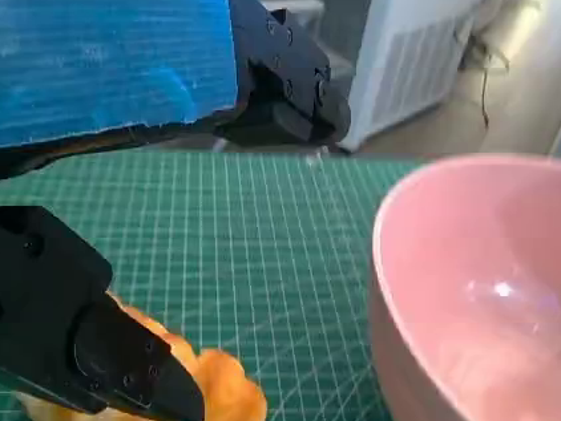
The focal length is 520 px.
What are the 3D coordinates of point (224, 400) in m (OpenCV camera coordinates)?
(-0.021, 0.072, 0.197)

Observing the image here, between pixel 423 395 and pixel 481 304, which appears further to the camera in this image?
pixel 481 304

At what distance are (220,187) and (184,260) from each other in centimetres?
7.8

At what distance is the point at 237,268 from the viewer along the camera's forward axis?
1.022 ft

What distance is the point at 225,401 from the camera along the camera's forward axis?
197mm

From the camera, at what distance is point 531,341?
0.938ft

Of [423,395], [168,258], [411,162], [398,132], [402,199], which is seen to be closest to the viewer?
[423,395]

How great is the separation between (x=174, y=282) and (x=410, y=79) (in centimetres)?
143.4

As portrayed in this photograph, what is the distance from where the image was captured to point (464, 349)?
0.907 ft

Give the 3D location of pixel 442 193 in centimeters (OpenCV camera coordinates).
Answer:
(7.9, -0.9, 26.3)

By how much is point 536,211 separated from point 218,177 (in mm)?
206

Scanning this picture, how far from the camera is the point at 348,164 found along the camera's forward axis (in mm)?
421

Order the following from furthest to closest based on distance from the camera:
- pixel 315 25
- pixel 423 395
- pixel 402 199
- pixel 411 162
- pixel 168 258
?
pixel 315 25, pixel 411 162, pixel 168 258, pixel 402 199, pixel 423 395

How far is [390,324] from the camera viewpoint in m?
0.177

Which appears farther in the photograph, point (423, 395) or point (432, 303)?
point (432, 303)

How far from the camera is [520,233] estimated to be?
0.290 metres

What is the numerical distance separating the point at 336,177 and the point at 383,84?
3.657ft

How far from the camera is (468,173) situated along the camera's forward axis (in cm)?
27.0

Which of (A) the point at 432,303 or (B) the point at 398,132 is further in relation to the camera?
(B) the point at 398,132

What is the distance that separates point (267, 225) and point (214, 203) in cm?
4.0

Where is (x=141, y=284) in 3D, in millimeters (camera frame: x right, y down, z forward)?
(-78, 42, 290)

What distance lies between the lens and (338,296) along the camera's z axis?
12.07 inches

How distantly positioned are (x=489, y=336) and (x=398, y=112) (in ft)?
4.638
